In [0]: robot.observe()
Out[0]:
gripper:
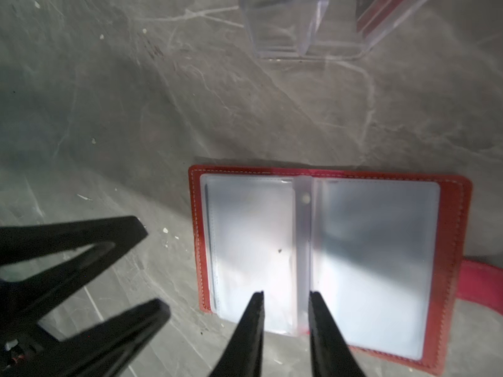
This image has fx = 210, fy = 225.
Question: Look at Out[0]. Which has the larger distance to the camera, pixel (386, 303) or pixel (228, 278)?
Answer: That's pixel (228, 278).

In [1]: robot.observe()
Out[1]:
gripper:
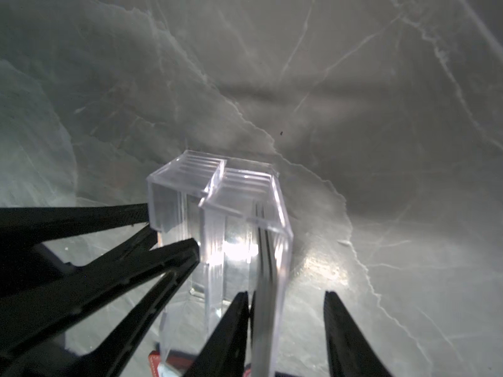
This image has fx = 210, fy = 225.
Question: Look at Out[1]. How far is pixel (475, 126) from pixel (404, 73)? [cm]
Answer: The distance is about 4.0 cm.

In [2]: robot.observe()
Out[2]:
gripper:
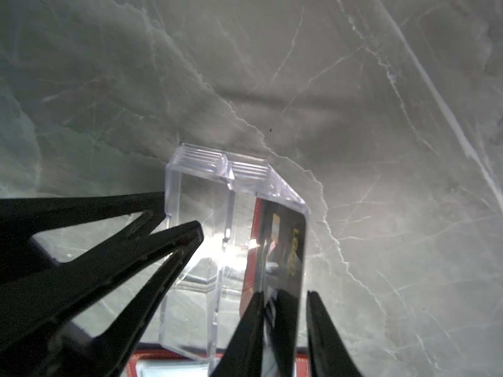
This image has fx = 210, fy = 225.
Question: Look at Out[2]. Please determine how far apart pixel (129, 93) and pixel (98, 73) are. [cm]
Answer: Approximately 2.0 cm.

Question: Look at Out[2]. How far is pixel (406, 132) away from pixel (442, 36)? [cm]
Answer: ~5.4 cm

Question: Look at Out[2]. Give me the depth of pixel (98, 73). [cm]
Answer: It's roughly 14.7 cm from the lens.

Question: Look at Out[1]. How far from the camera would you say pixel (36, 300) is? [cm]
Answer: Somewhere near 8.8 cm.

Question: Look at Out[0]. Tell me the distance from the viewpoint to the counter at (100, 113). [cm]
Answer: Roughly 18.5 cm from the viewpoint.

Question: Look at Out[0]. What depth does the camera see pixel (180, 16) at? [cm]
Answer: Looks like 13.7 cm.

